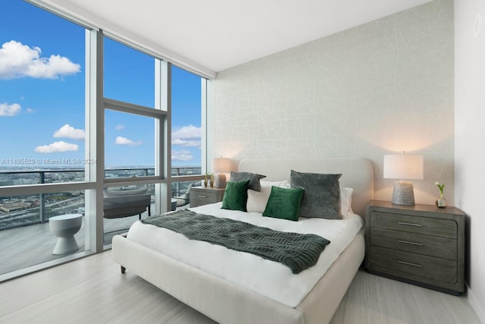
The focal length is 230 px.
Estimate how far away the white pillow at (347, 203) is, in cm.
261.7
